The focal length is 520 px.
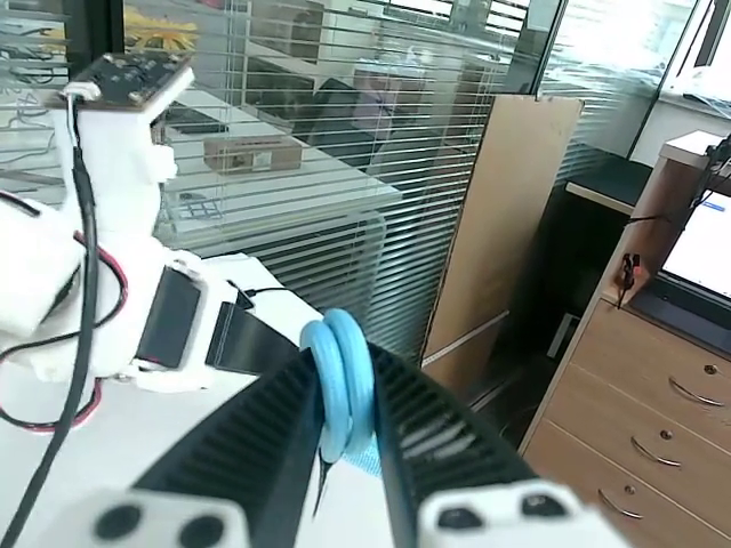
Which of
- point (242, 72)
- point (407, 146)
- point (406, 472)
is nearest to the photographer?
point (406, 472)

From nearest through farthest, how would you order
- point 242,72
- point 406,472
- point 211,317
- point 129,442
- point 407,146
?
1. point 406,472
2. point 211,317
3. point 129,442
4. point 242,72
5. point 407,146

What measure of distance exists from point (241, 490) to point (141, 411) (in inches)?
19.74

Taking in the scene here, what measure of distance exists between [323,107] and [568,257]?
3.807ft

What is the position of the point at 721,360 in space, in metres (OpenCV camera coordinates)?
(0.692, 0.177, 0.993)

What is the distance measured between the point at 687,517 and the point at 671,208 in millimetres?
658

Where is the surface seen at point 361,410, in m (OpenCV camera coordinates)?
(0.000, 0.032, 0.117)

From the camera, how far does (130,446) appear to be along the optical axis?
1.614 ft

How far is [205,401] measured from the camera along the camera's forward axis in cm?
54.9

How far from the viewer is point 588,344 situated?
1151 millimetres

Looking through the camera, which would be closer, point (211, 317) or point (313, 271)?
point (211, 317)

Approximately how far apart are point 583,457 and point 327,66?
103.9 centimetres

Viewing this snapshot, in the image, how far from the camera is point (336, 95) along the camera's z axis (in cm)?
86.1

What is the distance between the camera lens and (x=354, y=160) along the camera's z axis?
95.4 centimetres

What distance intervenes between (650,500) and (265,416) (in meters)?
1.318

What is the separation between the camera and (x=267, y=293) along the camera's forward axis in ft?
2.389

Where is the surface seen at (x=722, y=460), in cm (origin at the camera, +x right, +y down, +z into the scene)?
(72.7, 38.8, 103.5)

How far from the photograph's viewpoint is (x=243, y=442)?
0.318ft

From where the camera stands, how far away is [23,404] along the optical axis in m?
0.486

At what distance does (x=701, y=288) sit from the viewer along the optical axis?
1.132 m

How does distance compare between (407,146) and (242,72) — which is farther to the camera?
(407,146)

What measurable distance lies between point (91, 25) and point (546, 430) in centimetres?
122.1
